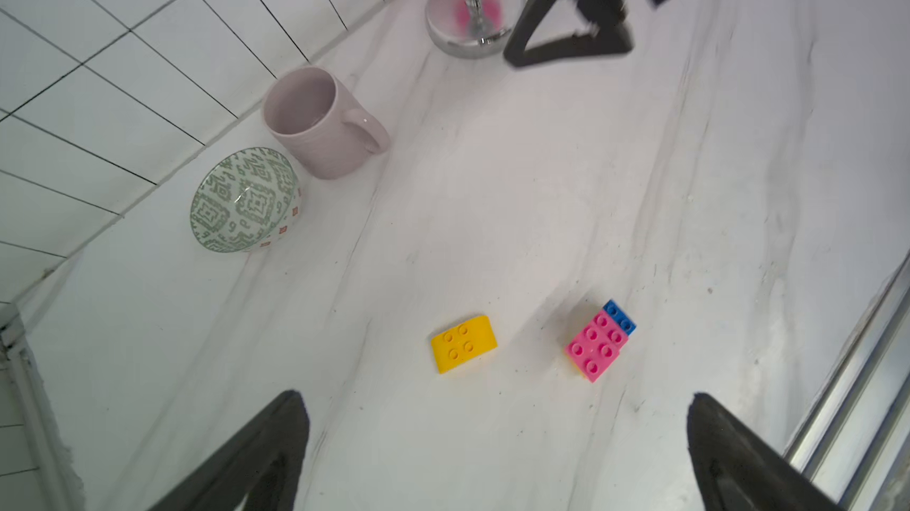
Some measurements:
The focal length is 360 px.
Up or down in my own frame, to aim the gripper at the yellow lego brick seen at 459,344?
The gripper should go down.

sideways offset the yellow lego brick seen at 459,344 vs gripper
From here, 1.5 in to the left.

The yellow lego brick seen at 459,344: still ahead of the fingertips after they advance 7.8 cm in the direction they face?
yes

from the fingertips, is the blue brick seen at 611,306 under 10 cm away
no

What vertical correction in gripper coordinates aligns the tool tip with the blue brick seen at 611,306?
Go 5.1 in down.

